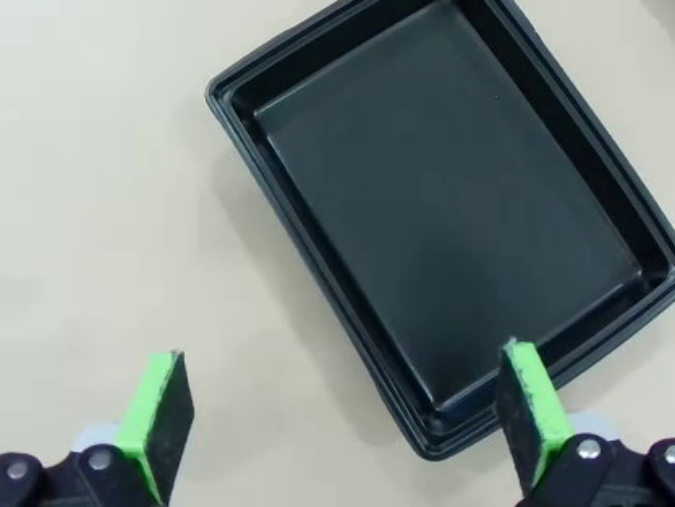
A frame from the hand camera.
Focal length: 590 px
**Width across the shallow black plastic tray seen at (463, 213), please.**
0.134 metres

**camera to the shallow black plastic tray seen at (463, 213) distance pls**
0.259 metres

